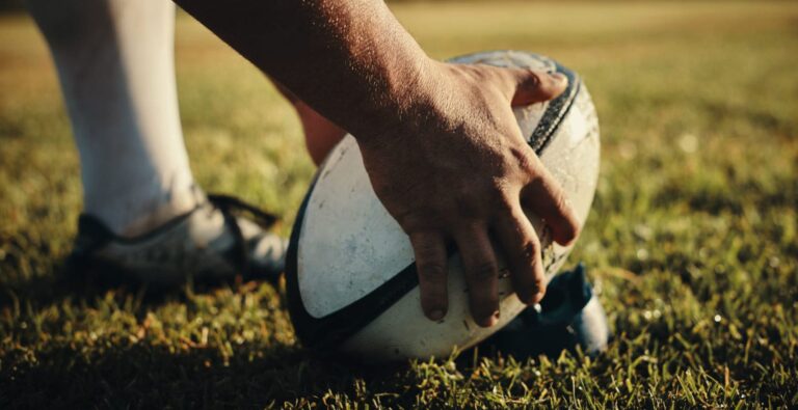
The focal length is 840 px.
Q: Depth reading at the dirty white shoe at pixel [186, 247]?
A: 32.7 inches
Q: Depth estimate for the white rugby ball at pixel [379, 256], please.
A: 25.1 inches
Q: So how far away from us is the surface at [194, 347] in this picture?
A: 28.3 inches
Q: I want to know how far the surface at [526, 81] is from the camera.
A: 25.0 inches
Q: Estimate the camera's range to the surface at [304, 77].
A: 20.8 inches
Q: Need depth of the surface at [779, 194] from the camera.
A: 43.1 inches
